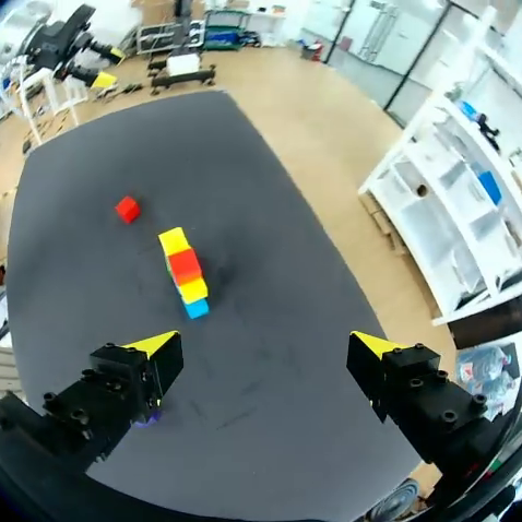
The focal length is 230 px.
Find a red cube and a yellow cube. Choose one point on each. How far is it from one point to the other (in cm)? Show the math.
Red cube: pixel (185, 267), depth ≈ 23.6 cm
Yellow cube: pixel (192, 292), depth ≈ 26.6 cm
Offset in the image plane ≈ 3.2 cm
Depth offset = 26.6 - 23.6 = 3.0 cm
Total distance = sqrt(offset in the image plane^2 + depth offset^2) = sqrt(3.2^2 + 3.0^2) = 4.4 cm
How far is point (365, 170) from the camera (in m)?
1.769
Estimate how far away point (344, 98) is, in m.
2.362
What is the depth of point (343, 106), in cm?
224.0
